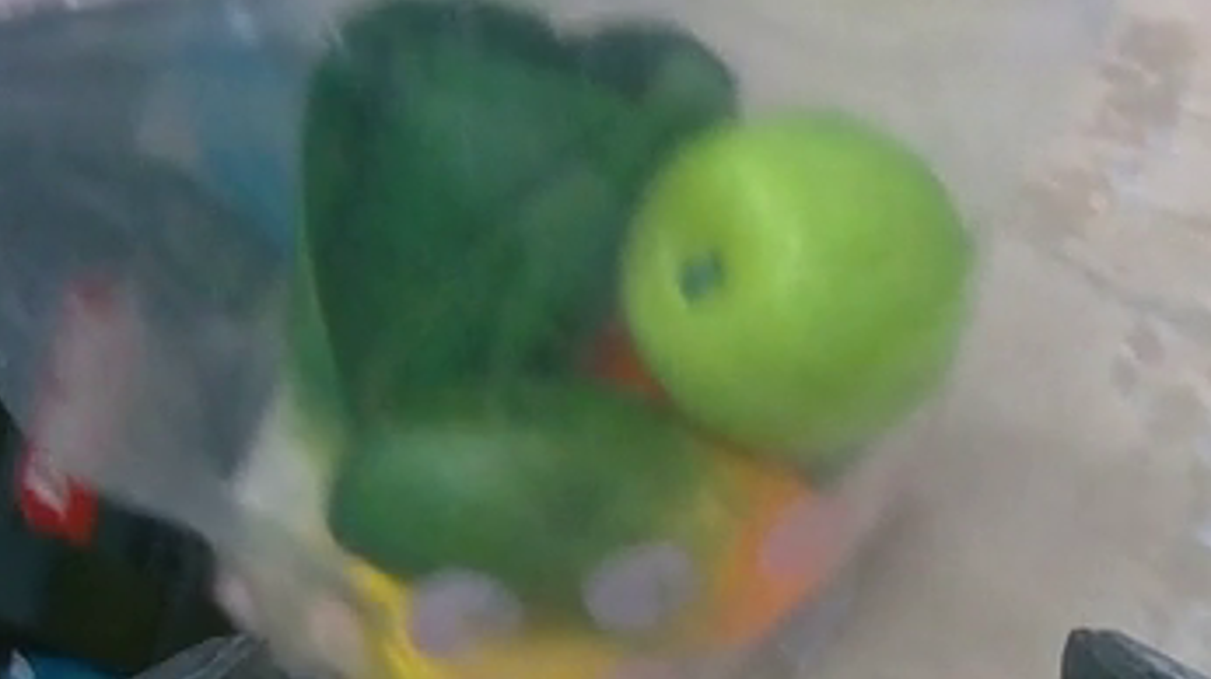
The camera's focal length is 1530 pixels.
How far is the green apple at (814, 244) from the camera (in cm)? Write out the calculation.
Real span ≈ 7.3 cm
Edges: (721, 431), (873, 127)
Span in the image = √((873 − 721)² + (431 − 127)²) = 340 px
Distance from the camera = focal length × real span ÷ span in the image = 1530 × 7.3 ÷ 340 = 32.9 cm
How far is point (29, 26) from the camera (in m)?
0.265
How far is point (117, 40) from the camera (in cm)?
26.9
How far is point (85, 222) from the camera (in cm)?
29.6
